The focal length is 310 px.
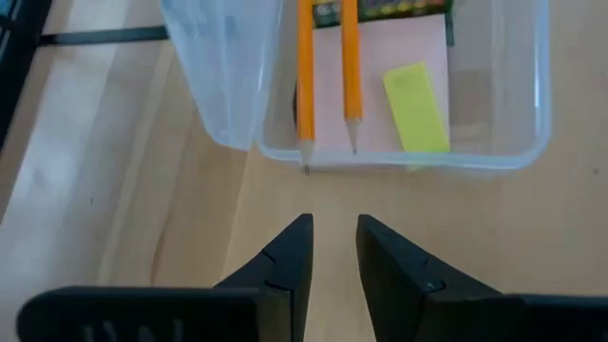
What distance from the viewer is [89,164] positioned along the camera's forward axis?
0.742 ft

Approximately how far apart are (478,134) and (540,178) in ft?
0.11

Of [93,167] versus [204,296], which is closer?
[204,296]

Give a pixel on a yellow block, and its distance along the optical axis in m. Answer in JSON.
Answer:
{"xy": [416, 108], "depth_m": 0.153}

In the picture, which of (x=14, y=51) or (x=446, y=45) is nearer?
(x=446, y=45)

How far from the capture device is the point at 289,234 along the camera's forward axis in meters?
0.09

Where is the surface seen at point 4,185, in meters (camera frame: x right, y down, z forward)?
(-0.245, 0.010, 0.247)

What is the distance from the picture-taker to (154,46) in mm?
234

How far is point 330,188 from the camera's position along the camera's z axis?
170 millimetres

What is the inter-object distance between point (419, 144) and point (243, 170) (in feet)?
0.33

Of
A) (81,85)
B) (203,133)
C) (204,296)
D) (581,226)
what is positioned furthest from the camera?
(81,85)

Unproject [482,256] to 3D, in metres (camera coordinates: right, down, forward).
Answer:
(0.082, 0.039, 0.143)

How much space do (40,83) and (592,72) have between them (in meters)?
0.39

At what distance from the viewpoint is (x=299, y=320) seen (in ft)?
0.24

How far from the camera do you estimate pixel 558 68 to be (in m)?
0.15

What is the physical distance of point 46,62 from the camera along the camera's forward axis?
26.5 cm

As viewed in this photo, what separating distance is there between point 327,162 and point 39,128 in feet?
0.81

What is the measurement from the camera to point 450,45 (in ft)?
0.55
